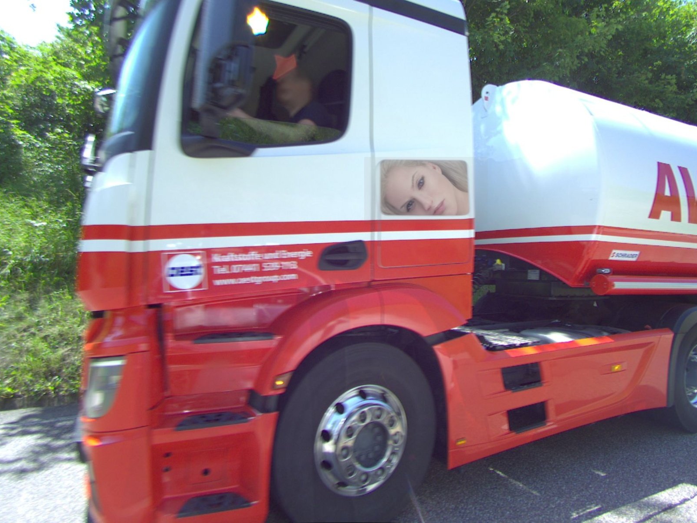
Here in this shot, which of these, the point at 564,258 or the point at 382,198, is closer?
the point at 382,198

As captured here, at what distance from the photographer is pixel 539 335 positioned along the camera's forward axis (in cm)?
333

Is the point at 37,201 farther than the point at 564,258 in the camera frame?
Yes

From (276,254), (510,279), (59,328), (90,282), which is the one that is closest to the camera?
(276,254)

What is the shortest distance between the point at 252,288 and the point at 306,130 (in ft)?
2.91

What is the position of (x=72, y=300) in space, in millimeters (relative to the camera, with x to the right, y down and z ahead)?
(-3668, 502, 5735)

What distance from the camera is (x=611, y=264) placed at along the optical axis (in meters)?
3.97

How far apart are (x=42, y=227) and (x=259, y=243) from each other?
5.89 metres

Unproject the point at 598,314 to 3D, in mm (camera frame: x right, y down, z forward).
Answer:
(2490, 508, 4245)

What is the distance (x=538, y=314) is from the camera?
4.51 meters

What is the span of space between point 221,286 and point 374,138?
1352 millimetres

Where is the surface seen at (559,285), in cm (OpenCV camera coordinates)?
(242, 27, 491)

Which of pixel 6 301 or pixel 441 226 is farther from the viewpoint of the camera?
pixel 6 301

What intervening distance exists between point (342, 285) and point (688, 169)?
3897 mm

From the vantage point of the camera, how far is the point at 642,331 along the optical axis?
3.67 m

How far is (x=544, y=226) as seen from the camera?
4314 mm

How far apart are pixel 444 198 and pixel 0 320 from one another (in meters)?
5.54

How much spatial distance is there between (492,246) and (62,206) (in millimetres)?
7050

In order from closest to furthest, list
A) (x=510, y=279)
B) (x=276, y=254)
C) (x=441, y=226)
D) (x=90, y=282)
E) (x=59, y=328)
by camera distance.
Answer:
(x=276, y=254) → (x=441, y=226) → (x=510, y=279) → (x=59, y=328) → (x=90, y=282)

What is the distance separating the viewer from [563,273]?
4711 millimetres

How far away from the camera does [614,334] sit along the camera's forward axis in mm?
3482

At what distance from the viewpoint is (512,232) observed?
3013 mm

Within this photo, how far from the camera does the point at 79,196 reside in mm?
7423
